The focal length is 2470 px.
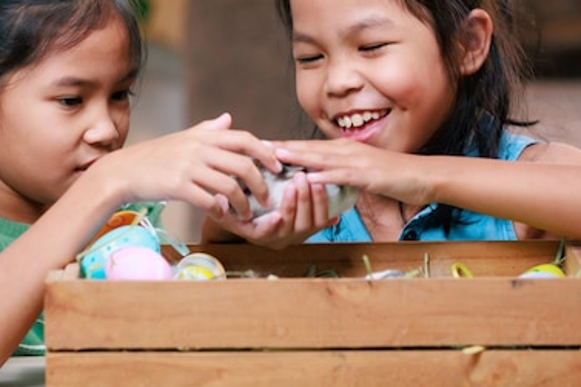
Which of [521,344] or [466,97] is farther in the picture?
[466,97]

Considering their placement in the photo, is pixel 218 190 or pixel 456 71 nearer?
pixel 218 190

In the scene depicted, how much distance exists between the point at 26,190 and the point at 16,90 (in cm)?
12

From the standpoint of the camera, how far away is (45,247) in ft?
6.55

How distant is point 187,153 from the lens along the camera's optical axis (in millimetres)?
2008

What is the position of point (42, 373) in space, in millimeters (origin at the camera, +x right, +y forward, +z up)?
(-210, 2090, -153)

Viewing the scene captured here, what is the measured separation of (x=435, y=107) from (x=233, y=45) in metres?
2.46

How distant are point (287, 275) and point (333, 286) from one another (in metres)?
0.42

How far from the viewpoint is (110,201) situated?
6.64 feet

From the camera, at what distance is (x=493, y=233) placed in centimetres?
260

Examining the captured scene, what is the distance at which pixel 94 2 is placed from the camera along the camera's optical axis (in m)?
2.51

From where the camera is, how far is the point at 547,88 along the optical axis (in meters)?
5.08

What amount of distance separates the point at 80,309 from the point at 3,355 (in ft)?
0.66

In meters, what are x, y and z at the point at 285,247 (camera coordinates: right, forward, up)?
(0.00, 2.19, -0.05)

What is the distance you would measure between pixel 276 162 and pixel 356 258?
0.16 meters

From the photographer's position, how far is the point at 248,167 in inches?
79.2

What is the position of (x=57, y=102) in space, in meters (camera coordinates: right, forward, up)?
(-0.23, 2.46, 0.09)

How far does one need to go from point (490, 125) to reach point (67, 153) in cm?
51

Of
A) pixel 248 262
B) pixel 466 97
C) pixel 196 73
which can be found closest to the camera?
pixel 248 262

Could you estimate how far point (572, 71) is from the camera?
18.2 feet

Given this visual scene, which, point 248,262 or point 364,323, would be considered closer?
point 364,323

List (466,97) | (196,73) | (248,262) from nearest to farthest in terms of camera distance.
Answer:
(248,262) < (466,97) < (196,73)

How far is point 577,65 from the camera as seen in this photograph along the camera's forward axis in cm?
552
